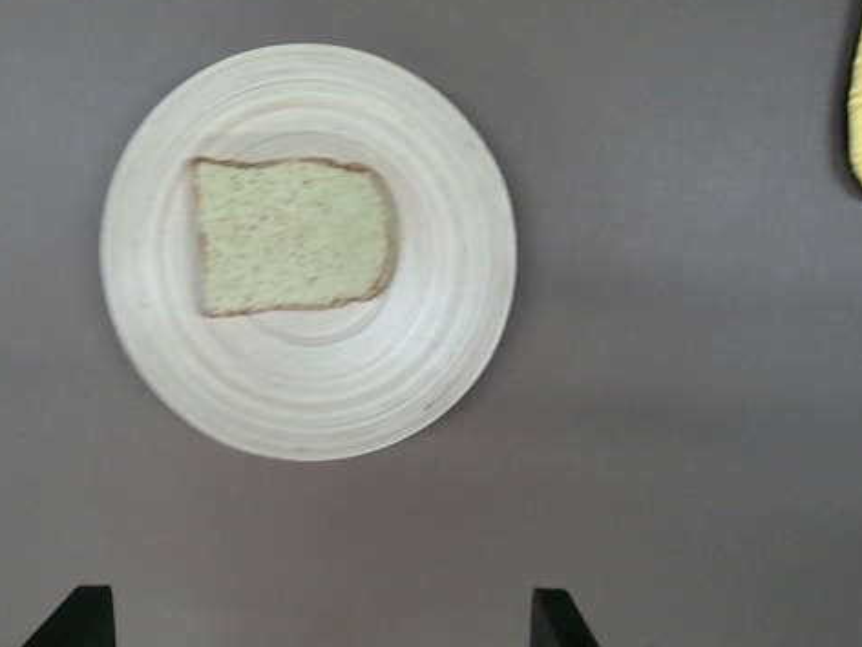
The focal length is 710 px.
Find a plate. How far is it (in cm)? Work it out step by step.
Pixel: (331, 382)
Edges: (308, 44), (308, 459)
Apparent size = 459 - 44 = 415 px
True size ~ 30.4 cm
Depth = focal length * true size / apparent size = 710 * 30.4 / 415 = 52.0 cm
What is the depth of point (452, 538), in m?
0.603
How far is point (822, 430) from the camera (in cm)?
57.6
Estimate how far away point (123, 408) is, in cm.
58.5
